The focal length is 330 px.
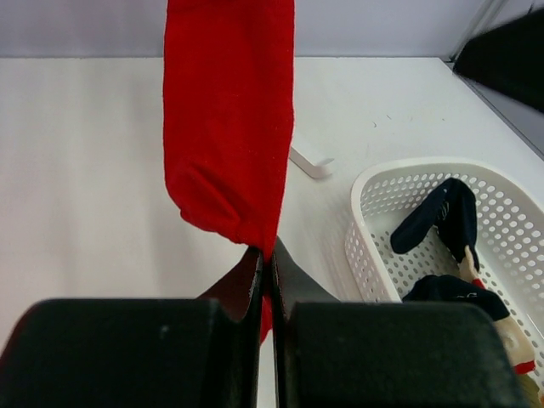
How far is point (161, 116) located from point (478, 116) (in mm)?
576

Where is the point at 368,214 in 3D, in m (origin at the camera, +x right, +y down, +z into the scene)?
(0.116, 0.011, 0.406)

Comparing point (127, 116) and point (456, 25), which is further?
point (456, 25)

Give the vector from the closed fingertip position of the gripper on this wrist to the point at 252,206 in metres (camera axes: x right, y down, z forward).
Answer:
(-0.004, -0.018, -0.030)

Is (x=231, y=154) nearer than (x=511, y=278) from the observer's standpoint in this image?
Yes

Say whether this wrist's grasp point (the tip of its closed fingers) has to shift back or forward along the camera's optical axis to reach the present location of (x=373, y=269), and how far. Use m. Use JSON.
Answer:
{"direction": "forward", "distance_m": 0.142}

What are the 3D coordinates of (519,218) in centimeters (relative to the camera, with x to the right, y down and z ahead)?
(29.0, 1.4, 38.7)

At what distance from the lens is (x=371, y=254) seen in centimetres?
28.8

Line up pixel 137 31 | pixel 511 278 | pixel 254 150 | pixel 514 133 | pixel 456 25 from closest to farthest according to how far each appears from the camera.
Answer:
pixel 254 150
pixel 511 278
pixel 137 31
pixel 514 133
pixel 456 25

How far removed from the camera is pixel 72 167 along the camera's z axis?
388 mm

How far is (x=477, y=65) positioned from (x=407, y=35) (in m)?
0.71

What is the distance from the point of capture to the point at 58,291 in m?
0.30

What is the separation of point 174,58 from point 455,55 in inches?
34.14

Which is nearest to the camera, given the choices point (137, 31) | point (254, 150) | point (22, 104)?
point (254, 150)

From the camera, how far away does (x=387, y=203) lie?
0.41 m

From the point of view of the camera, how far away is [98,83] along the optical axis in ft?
1.58

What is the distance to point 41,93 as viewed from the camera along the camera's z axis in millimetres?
449

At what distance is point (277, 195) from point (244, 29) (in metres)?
0.06

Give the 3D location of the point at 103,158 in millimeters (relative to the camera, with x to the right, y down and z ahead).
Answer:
(-207, -58, 404)

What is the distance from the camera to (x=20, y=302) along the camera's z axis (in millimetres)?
292

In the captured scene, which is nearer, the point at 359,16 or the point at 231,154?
the point at 231,154

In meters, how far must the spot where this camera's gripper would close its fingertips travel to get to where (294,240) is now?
0.24

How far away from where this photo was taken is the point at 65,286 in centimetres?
30.7

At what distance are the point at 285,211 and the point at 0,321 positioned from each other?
29.3 cm

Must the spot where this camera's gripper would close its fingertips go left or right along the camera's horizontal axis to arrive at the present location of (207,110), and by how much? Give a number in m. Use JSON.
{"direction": "left", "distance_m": 0.022}

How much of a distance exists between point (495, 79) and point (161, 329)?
0.421ft

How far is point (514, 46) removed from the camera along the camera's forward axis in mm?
104
